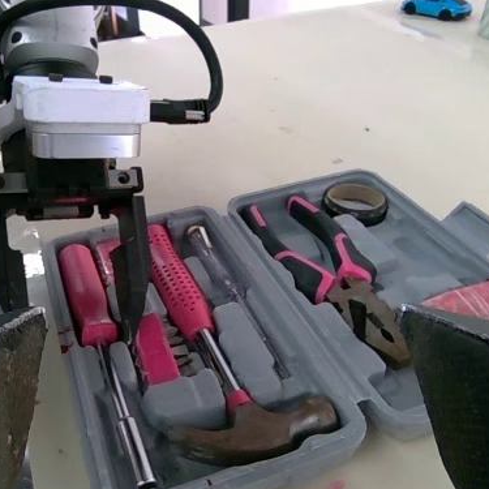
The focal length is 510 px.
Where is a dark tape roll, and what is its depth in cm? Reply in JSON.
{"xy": [339, 200], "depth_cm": 35.8}
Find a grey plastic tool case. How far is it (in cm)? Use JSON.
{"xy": [424, 256], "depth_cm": 30.9}
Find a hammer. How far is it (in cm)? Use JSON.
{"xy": [258, 434], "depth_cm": 22.2}
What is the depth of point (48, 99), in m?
0.182
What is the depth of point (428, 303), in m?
0.271
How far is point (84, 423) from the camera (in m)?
0.235
